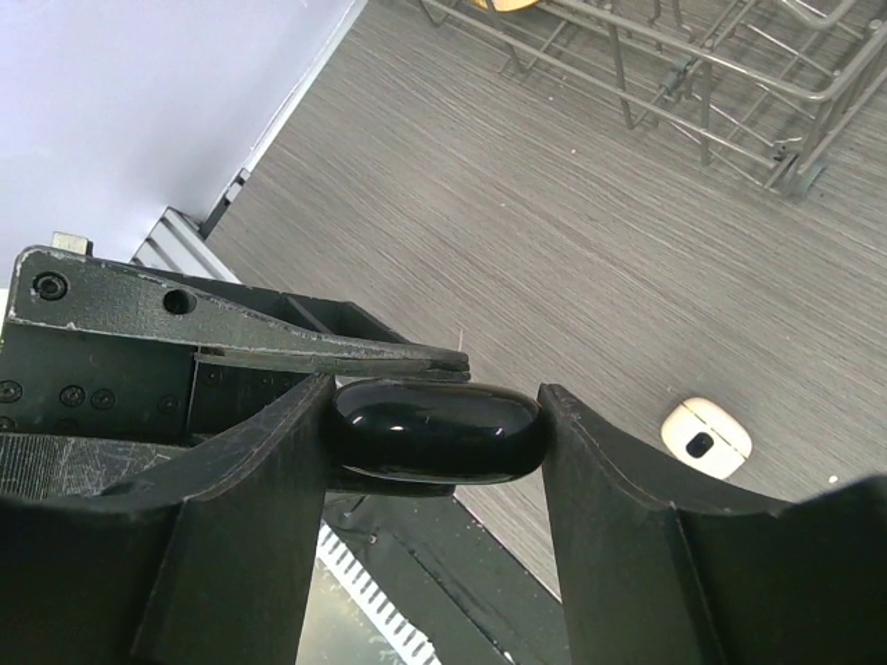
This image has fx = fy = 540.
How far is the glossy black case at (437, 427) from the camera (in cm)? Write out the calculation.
Physical span ≈ 2.3 cm
Edges: (435, 482), (439, 384)
Span in the image = √((439 - 435)² + (482 - 384)²) = 98 px
Distance = focal length · physical span / span in the image = 540 · 2.3 / 98 = 12.7 cm
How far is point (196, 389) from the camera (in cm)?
17.8
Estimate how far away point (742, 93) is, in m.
0.406
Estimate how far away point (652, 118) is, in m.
0.434
